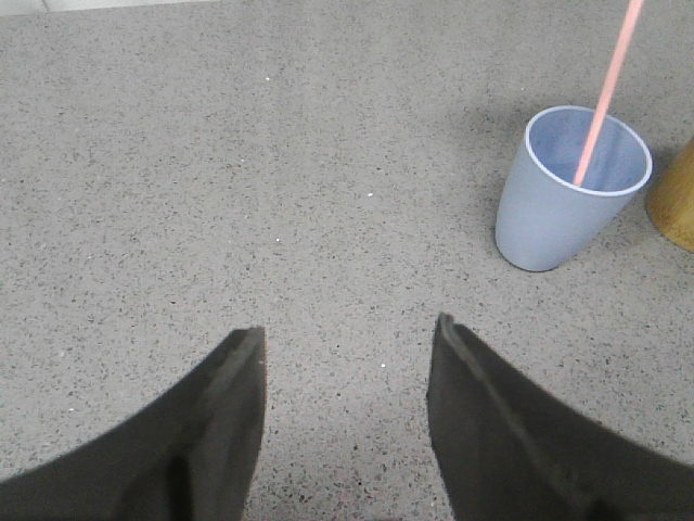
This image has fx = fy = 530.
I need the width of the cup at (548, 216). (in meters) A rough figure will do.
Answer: Roughly 0.07 meters.
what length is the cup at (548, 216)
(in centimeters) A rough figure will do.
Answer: Around 12 centimeters, longest side.
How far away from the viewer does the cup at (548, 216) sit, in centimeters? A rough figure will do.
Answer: 34 centimeters from the camera.
